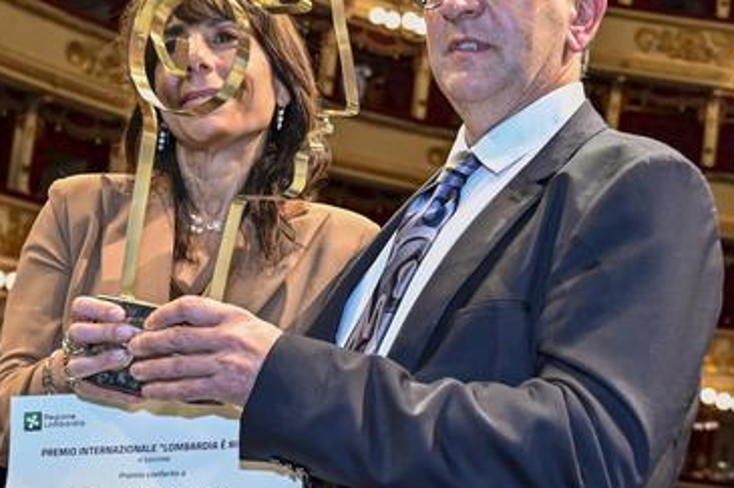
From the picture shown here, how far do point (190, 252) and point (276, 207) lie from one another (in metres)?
0.16

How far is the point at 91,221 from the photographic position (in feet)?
7.41

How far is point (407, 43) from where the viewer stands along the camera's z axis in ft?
79.4

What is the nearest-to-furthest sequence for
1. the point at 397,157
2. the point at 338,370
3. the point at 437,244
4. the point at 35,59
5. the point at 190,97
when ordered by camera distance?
the point at 338,370
the point at 437,244
the point at 190,97
the point at 35,59
the point at 397,157

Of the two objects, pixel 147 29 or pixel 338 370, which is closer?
pixel 338 370

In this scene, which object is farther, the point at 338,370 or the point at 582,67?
the point at 582,67

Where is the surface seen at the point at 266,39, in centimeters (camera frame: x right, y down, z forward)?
(-16, -33, 227)

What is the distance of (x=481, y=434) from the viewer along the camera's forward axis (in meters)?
1.45

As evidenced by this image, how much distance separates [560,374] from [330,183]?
70.6 ft

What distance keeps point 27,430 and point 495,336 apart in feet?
2.00

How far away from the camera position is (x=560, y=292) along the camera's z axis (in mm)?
1563

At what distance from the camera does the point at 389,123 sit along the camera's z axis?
23278 millimetres

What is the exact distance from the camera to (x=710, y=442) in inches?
944

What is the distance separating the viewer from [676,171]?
1636 mm

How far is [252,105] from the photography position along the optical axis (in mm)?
2263

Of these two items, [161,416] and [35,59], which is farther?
[35,59]

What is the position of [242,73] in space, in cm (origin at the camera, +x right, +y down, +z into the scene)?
(-17, -24, 198)

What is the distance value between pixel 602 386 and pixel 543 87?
529 mm

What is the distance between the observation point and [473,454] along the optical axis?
1450 millimetres

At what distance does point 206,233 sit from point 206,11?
1.16 ft

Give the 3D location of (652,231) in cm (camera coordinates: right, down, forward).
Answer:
(32, -1, 156)

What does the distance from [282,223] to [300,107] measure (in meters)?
0.21

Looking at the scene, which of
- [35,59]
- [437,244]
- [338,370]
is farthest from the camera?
[35,59]
